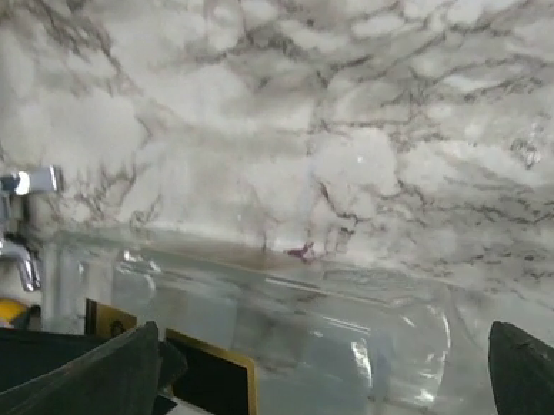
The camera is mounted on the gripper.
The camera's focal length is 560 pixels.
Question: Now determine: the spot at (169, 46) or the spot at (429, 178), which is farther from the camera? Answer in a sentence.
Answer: I'd go with the spot at (169, 46).

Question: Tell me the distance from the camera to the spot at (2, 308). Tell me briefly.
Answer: 16.0 inches, roughly.

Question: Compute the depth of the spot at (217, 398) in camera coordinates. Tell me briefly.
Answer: Close to 8.3 inches.

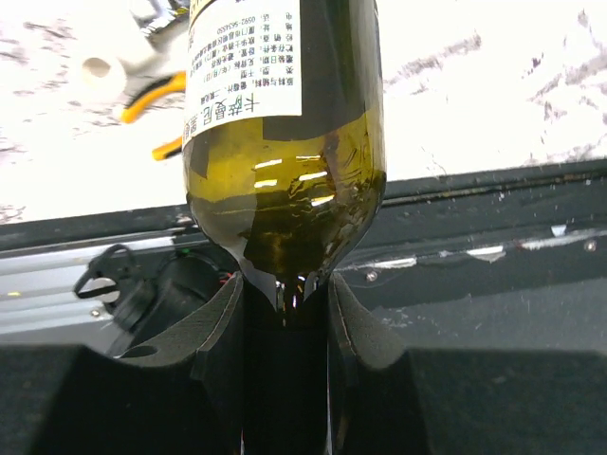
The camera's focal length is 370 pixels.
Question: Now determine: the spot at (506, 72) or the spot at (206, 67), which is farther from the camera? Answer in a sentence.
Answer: I'd go with the spot at (506, 72).

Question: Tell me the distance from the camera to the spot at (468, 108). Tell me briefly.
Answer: 13.1 inches, roughly.

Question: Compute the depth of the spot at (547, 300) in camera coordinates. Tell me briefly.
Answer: Close to 17.0 inches.

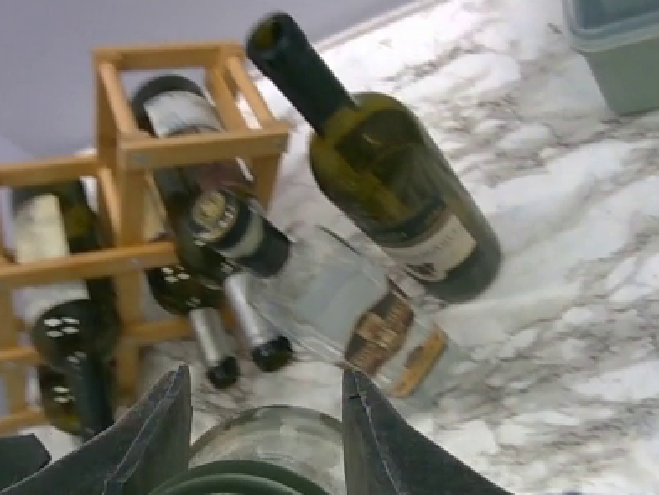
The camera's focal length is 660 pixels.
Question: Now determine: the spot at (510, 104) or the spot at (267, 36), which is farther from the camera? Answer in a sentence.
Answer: I'd go with the spot at (510, 104).

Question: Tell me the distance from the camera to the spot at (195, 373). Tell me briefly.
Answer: 25.7 inches, roughly.

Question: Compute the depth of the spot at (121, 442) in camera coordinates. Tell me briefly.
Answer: Close to 3.9 inches.

